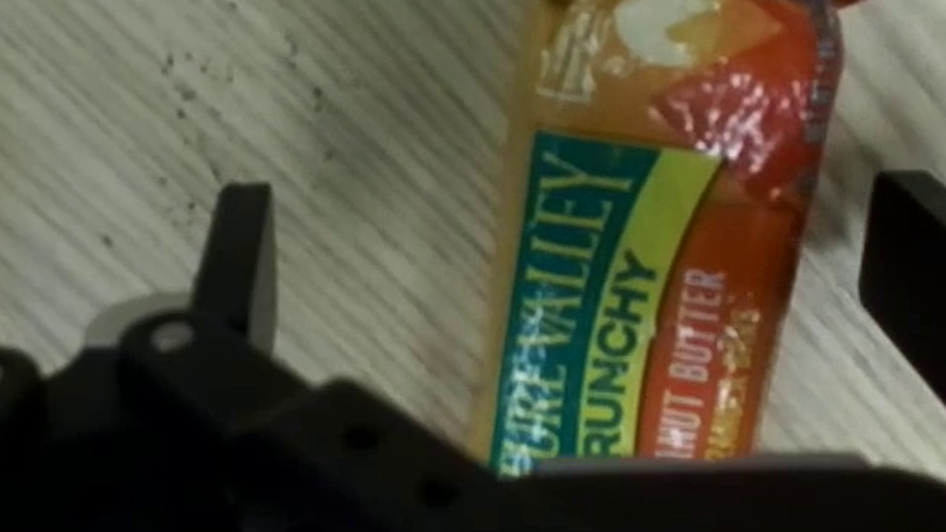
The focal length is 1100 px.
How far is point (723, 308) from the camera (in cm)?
15.0
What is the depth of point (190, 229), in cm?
18.1
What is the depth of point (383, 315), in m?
0.18
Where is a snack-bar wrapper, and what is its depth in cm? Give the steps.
Location: (678, 73)
Edges: (503, 186), (803, 225)
Span in the image = sqrt((803 - 503)^2 + (225 - 186)^2) = 303 px
Physical span ≈ 4.1 cm
Distance from the camera = focal length * physical span / span in the image = 1100 * 4.1 / 303 = 14.9 cm
